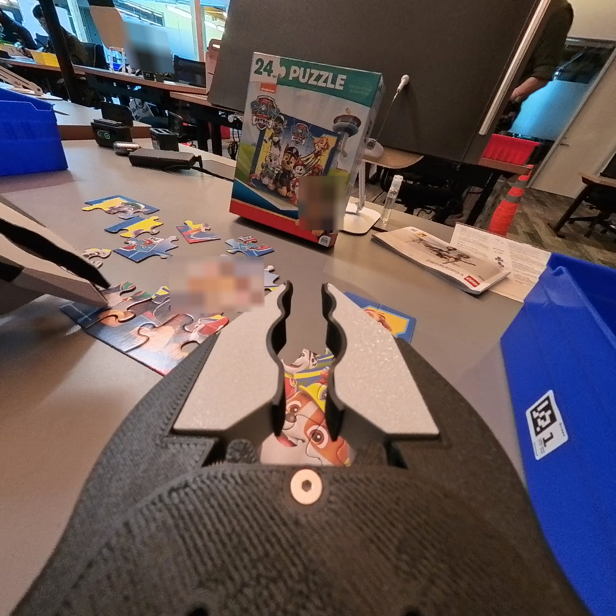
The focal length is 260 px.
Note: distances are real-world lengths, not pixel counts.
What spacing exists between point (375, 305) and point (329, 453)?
0.182 meters

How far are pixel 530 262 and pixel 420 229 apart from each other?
0.208m

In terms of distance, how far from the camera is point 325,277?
13.43 inches

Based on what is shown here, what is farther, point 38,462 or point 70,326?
point 70,326

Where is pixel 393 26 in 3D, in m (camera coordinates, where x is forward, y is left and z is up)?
(0.345, -0.115, 0.377)

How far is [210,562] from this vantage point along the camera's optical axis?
41 mm

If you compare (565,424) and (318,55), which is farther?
(318,55)

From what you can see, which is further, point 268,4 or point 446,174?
point 446,174

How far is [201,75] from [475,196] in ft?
9.354

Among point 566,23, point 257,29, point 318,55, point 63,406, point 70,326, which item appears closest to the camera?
point 63,406

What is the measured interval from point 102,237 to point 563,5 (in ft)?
9.125

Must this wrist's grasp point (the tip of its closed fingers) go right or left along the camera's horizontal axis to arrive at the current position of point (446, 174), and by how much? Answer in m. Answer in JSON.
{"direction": "right", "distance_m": 0.855}

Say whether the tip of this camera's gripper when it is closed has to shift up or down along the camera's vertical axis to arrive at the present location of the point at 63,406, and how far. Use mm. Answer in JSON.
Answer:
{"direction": "down", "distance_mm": 79}

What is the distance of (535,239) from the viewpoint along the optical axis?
9.936 feet

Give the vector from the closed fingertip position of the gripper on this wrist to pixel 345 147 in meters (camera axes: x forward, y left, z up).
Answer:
(0.189, -0.049, 0.198)

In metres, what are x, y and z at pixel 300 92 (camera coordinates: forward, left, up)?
(0.341, 0.010, 0.285)

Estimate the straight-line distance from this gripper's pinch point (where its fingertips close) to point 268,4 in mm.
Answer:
529

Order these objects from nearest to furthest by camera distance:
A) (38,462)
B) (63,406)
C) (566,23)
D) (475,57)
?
1. (38,462)
2. (63,406)
3. (475,57)
4. (566,23)

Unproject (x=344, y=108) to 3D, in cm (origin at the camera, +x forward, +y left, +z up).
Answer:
(32.9, -4.6, 25.4)

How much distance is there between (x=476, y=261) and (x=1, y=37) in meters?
5.766

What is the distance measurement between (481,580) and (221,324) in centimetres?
23.5

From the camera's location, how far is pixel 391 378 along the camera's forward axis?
0.077m

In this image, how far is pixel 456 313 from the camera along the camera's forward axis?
0.324 meters

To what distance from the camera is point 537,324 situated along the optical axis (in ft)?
0.738

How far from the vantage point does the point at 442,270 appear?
15.14 inches

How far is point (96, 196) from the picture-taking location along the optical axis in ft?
1.397

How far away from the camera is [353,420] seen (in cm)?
6.9
